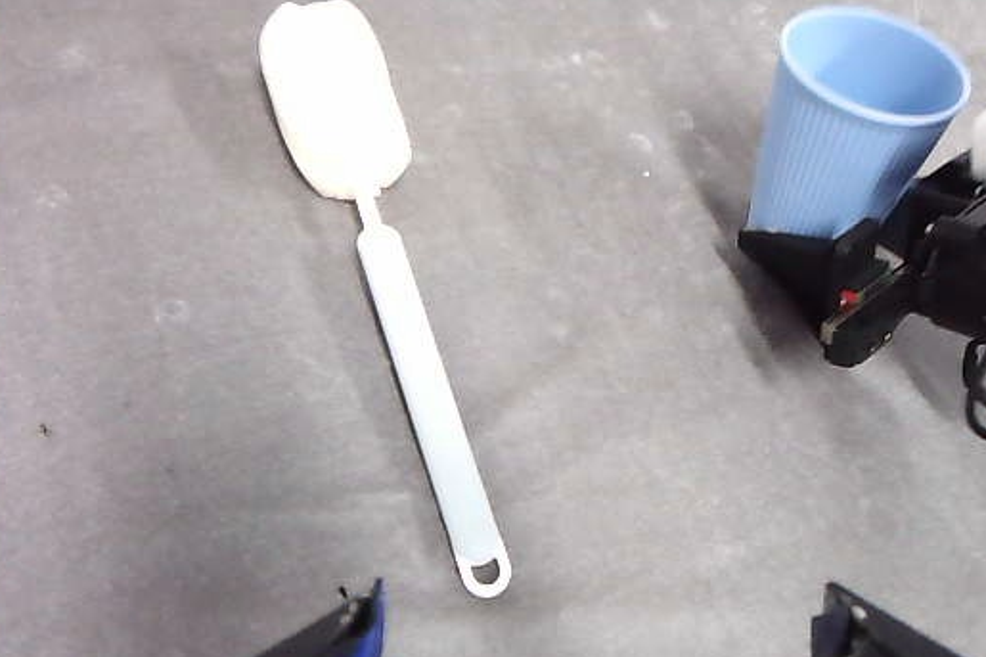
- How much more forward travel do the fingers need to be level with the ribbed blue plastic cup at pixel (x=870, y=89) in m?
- 0.308m
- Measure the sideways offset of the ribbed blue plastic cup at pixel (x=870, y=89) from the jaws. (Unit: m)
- 0.120m right
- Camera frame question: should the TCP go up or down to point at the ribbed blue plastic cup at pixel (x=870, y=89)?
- Up
